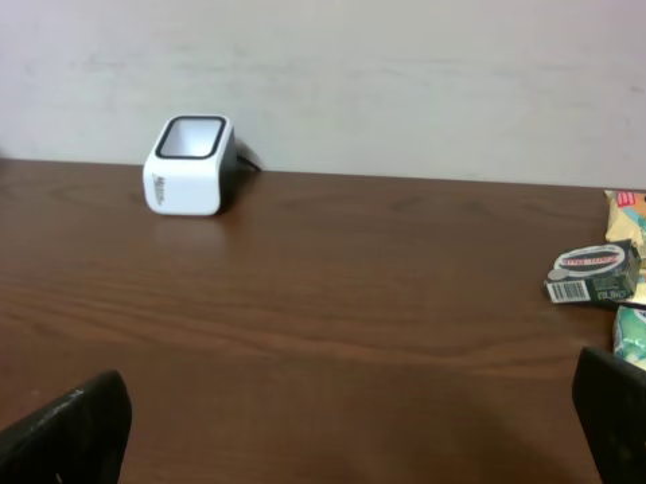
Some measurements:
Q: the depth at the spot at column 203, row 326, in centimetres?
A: 35.6 cm
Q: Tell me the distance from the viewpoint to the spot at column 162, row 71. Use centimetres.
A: 57.2 cm
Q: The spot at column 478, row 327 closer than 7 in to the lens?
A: No
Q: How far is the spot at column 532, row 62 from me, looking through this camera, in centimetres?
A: 49.3 cm
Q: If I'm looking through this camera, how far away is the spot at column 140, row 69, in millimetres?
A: 575 mm
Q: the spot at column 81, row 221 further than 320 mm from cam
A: Yes
